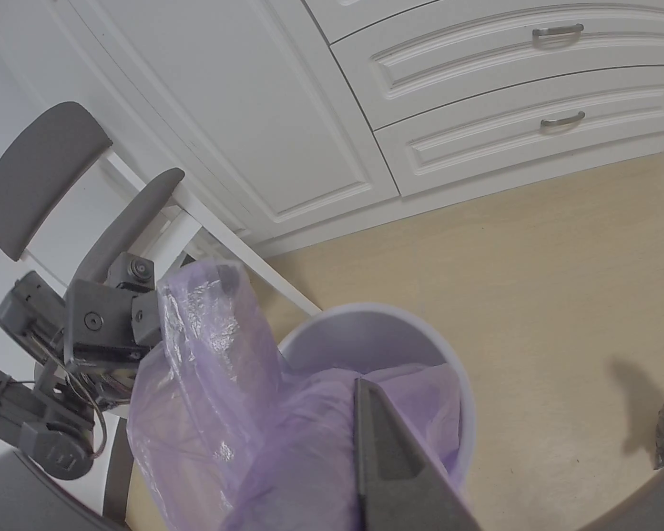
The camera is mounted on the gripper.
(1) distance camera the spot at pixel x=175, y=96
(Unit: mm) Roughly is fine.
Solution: That's 413 millimeters.
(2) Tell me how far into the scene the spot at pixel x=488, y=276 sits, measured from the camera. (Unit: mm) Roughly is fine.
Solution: It's 434 millimeters away.
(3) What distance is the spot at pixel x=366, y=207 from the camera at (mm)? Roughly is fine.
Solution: About 625 millimeters.
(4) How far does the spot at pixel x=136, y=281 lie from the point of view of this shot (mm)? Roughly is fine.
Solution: Estimated at 157 millimeters.
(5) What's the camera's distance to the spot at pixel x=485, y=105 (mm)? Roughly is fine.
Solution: Looks like 364 millimeters.
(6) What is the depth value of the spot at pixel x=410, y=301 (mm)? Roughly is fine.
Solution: 497 millimeters.
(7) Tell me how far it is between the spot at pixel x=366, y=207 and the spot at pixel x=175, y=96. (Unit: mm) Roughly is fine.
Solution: Straight line: 523 millimeters.
